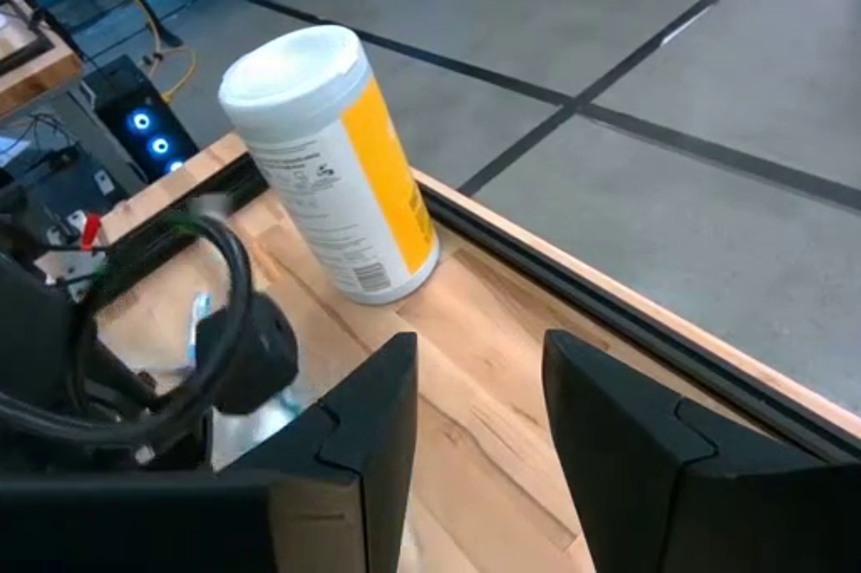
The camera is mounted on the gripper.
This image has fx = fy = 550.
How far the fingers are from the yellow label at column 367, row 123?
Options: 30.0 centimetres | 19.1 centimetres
30.0 centimetres
